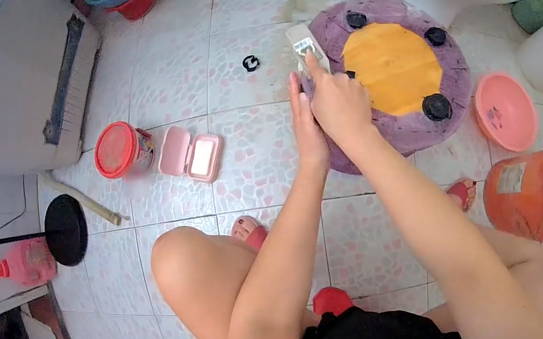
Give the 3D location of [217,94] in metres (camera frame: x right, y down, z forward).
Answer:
(-0.170, -0.226, 0.794)

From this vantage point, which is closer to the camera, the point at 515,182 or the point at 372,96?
the point at 372,96

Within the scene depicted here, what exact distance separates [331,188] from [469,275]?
499mm

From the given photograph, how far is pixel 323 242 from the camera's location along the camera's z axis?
28.07 inches

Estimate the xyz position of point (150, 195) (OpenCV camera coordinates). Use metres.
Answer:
(-0.372, 0.065, 0.771)

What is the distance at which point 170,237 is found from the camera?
1.065 feet

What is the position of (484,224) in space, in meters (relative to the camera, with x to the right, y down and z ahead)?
(0.669, 0.155, 0.658)

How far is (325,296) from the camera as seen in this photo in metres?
0.661

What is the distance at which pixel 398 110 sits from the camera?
402mm

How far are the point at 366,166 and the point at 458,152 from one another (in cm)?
59.5

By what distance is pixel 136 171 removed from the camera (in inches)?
30.26

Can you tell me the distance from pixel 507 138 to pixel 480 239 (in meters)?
0.730

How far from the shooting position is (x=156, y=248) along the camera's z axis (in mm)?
313

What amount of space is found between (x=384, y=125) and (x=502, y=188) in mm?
509

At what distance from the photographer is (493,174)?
2.123 ft

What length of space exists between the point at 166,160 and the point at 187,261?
1.685 feet

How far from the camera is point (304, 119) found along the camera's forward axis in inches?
15.12

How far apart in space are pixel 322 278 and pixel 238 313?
48.4 centimetres

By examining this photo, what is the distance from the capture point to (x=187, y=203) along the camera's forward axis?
76.2cm
